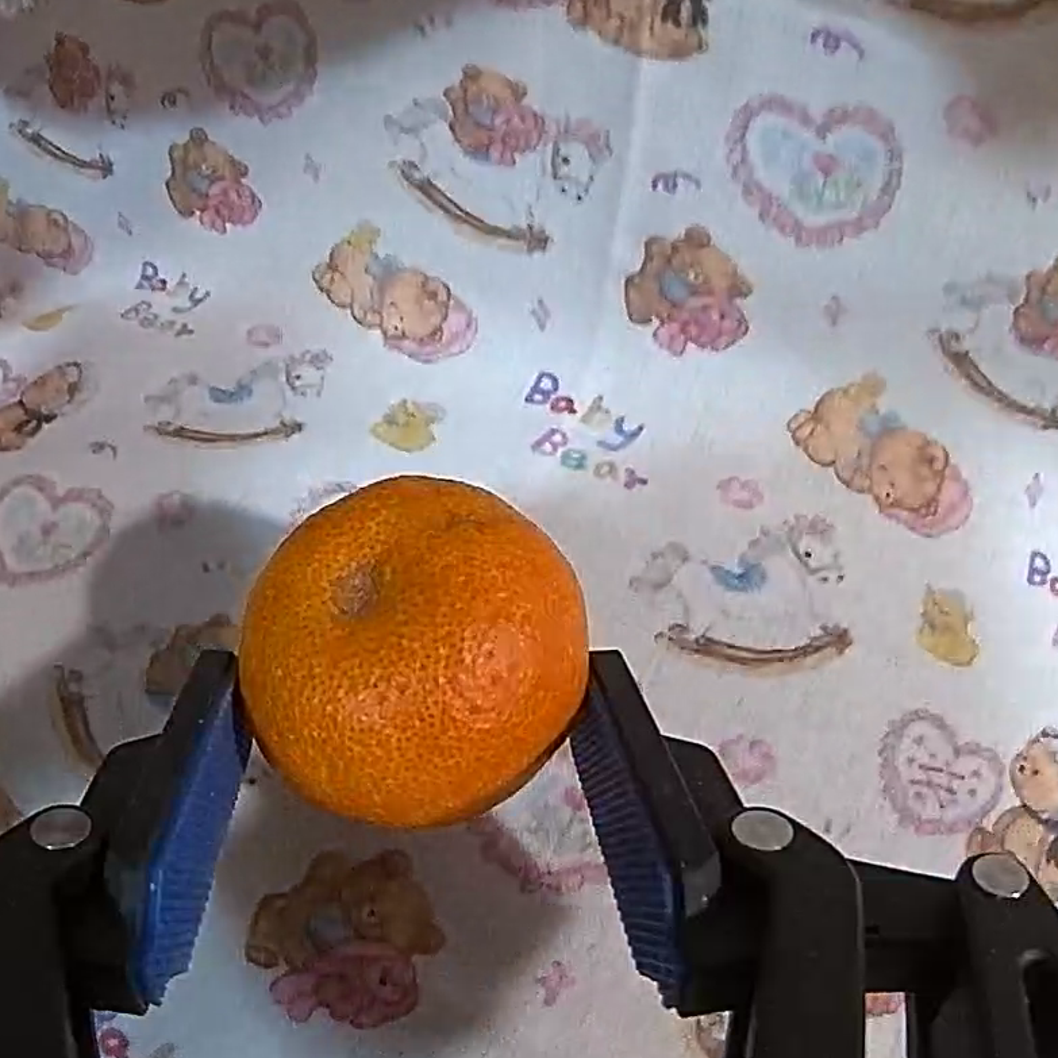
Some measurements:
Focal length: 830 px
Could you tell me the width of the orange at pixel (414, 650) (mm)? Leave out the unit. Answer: 45
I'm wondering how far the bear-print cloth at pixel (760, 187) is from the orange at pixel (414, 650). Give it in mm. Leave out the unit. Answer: 119
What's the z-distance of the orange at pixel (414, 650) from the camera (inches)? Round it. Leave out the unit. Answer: 4
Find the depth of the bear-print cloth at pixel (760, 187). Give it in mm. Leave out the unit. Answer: 152
